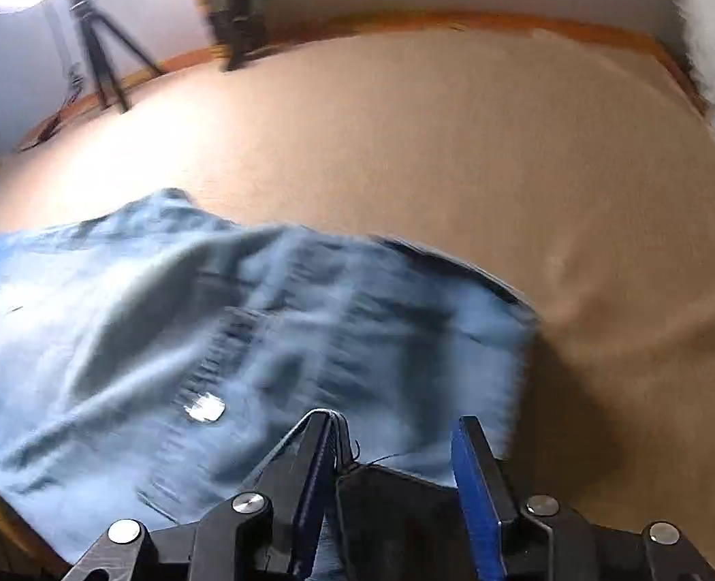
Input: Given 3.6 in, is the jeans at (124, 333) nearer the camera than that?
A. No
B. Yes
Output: A
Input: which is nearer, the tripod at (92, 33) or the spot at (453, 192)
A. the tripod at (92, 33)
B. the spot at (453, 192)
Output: B
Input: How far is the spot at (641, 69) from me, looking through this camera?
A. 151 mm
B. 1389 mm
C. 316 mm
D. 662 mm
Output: C
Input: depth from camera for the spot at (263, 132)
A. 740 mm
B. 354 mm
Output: B
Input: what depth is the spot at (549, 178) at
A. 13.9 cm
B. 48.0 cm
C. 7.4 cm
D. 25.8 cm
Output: D
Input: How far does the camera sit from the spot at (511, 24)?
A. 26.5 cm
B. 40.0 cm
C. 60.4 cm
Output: B
